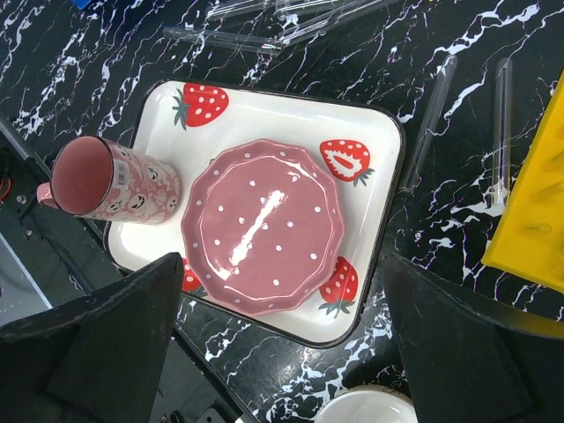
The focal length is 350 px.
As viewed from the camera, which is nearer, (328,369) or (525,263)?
(525,263)

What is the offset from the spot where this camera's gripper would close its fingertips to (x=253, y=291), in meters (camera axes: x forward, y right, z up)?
(0.244, -0.035, -0.067)

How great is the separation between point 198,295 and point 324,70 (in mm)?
308

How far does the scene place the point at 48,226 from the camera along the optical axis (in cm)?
52.0

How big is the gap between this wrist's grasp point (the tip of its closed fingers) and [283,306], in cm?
23.3

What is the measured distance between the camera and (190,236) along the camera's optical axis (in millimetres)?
418

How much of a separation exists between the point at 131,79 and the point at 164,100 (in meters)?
0.078

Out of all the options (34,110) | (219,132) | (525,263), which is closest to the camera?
(525,263)

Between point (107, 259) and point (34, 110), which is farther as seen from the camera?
point (34, 110)

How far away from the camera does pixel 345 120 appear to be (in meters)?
0.385

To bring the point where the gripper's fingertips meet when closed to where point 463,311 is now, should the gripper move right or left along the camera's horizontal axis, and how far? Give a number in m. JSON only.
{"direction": "right", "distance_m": 0.044}

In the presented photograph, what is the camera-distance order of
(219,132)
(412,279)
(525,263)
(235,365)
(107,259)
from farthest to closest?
1. (107,259)
2. (219,132)
3. (235,365)
4. (525,263)
5. (412,279)

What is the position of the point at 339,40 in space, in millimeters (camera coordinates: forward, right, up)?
(406, 64, 208)

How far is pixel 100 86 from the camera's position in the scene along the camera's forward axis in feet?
1.707

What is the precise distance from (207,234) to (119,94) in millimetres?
267

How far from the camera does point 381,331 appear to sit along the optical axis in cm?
35.9

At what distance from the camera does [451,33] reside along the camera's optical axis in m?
0.367

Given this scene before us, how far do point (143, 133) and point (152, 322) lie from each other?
16.32 inches

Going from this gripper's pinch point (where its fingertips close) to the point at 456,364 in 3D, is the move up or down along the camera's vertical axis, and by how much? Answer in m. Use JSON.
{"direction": "down", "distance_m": 0.017}

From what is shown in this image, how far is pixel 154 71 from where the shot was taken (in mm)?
490

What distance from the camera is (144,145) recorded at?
47.3 centimetres

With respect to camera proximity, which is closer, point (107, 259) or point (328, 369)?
point (328, 369)

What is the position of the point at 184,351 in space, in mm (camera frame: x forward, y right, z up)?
(429, -126, -170)

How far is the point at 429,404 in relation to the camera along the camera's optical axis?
0.329 ft

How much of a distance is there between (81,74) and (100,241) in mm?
269

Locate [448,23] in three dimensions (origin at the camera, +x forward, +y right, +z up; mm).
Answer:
(369, 177, 207)

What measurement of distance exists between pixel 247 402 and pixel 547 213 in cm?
36.8
